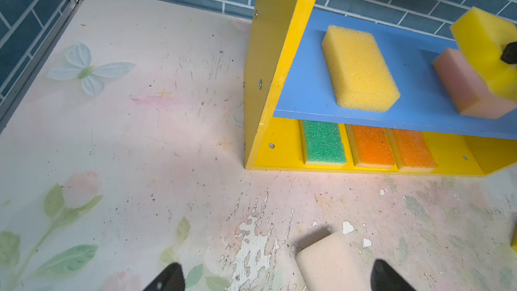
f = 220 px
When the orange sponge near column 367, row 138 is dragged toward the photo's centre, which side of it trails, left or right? right
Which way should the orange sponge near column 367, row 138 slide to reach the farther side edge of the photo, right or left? left
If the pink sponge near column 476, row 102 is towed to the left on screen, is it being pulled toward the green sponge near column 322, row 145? yes
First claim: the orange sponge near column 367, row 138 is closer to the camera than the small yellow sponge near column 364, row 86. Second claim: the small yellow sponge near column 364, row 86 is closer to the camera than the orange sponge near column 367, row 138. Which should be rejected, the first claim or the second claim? the first claim
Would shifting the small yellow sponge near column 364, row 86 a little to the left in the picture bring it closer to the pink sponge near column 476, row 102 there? no
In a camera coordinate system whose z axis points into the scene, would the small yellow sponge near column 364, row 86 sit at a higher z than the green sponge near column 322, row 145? no
